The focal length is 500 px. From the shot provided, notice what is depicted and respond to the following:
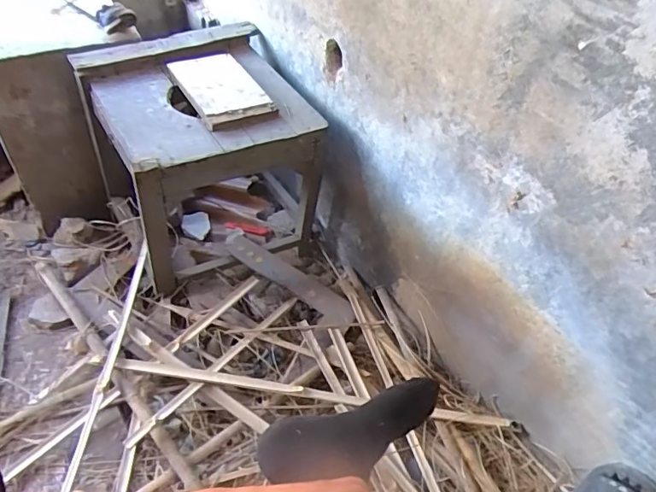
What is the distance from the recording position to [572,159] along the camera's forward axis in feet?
2.298

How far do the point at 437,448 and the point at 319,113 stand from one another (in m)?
0.762

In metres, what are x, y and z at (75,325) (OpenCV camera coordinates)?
(-0.557, 0.174, 1.101)

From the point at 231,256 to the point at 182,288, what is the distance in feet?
0.477

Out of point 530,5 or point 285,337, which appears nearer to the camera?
point 530,5

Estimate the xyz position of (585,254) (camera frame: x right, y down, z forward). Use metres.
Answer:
(0.382, 0.012, 0.739)

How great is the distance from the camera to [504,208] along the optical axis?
834 mm

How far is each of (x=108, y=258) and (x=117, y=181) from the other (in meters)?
0.215

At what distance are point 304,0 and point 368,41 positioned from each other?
0.794 ft

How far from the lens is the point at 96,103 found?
1052 millimetres

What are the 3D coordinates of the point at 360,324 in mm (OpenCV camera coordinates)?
(74, 181, 1153)

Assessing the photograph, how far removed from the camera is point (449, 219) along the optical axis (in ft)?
3.114

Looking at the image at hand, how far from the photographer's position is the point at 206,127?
100.9 cm

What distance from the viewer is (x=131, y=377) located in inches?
40.63

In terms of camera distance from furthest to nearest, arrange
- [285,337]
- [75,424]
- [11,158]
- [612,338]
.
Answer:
[11,158]
[285,337]
[75,424]
[612,338]

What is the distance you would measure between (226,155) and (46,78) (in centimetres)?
50.0

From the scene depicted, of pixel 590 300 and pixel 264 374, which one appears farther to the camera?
pixel 264 374

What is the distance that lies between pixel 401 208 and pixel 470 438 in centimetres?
48.3

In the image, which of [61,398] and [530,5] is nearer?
[530,5]

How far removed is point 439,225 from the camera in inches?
38.60

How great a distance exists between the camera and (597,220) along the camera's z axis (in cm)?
70.3

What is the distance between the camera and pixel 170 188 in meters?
0.974

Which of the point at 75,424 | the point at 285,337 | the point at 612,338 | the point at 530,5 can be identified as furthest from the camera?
the point at 285,337
